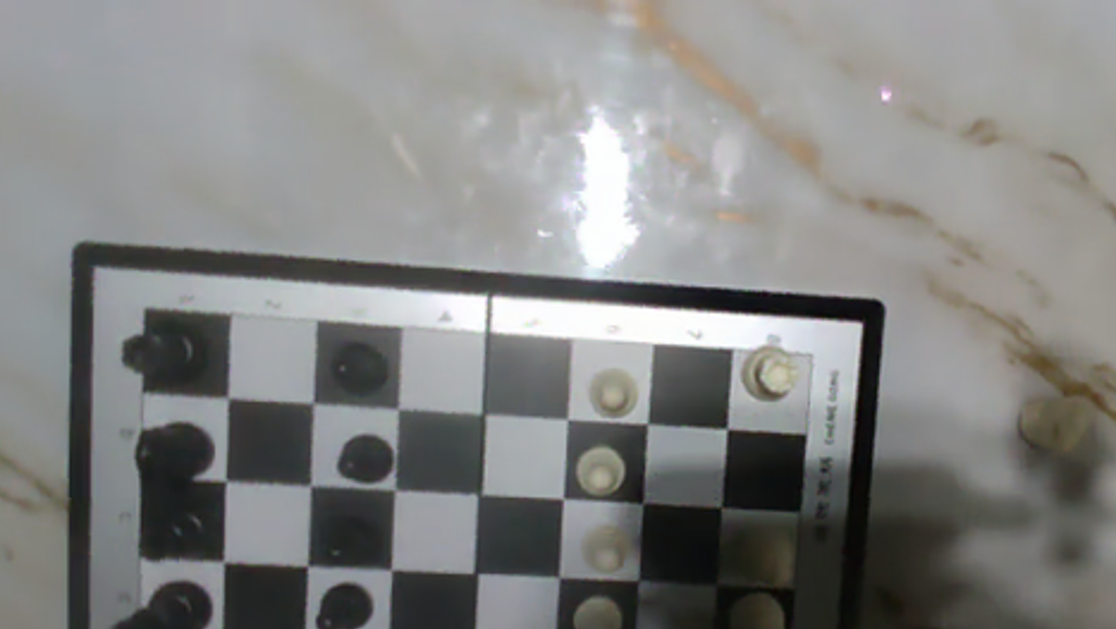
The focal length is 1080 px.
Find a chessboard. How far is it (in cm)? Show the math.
Position in the image: (467, 563)
Edge pixels: (72, 551), (857, 590)
Size in pixels = sqrt((857 - 72)^2 + (590 - 551)^2) = 786 px
Actual size: about 21.7 cm
Depth = focal length * actual size / size in pixels = 1080 * 21.7 / 786 = 29.8 cm
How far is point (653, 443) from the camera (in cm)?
30.2
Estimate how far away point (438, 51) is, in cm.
30.3
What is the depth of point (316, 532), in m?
0.298
